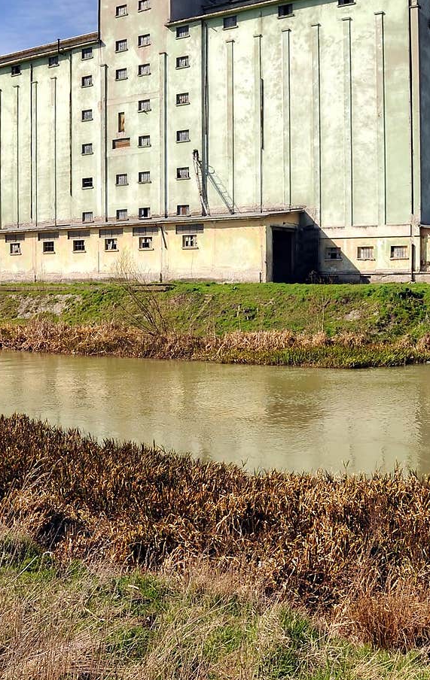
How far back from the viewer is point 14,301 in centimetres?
3874

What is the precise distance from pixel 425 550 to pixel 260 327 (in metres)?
22.6

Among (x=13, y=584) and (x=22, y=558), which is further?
(x=22, y=558)

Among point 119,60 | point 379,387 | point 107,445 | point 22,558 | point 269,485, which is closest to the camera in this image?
point 22,558

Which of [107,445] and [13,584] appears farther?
[107,445]

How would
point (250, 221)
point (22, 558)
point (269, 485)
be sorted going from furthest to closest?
point (250, 221), point (269, 485), point (22, 558)

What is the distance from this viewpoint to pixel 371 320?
27618mm

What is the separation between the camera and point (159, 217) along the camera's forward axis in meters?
44.4

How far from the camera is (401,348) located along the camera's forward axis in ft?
81.0

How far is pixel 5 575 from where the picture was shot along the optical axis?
5732mm

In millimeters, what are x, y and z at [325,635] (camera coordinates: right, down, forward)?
(810, 2170, 5188)

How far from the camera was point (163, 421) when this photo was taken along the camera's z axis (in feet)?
48.9

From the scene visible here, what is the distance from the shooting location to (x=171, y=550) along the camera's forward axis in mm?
6843

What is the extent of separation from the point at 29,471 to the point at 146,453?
181 cm

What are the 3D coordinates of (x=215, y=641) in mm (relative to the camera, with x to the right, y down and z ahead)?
(0, 2039, 4791)

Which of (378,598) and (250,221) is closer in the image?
(378,598)

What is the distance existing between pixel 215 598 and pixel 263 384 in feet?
46.9

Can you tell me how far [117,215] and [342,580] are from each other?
1671 inches

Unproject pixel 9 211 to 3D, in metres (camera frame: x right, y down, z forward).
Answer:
(-15.07, -9.41, 52.05)

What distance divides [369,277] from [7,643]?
113ft

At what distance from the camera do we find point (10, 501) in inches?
310

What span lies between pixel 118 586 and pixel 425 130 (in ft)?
119

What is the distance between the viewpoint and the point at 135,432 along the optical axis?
1381 centimetres
